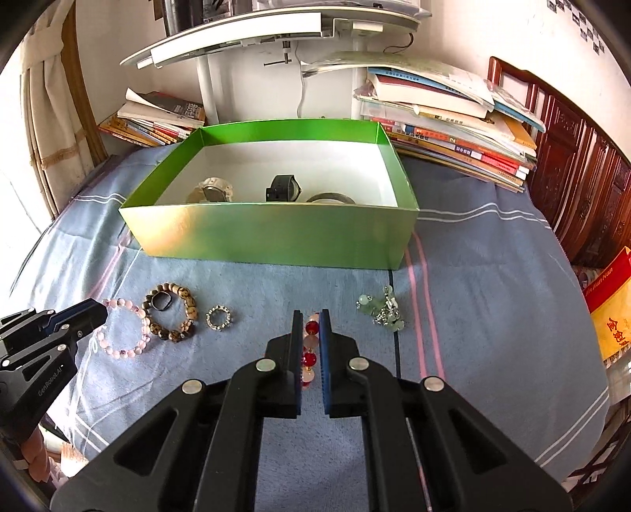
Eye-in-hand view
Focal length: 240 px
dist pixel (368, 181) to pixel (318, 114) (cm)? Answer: 33.5 centimetres
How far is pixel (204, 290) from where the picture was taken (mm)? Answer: 211 millimetres
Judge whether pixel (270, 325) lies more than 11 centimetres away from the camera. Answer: Yes
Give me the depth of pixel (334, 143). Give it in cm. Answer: 32.5 centimetres
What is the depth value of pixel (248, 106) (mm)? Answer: 523 millimetres
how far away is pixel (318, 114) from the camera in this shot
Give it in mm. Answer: 529 millimetres
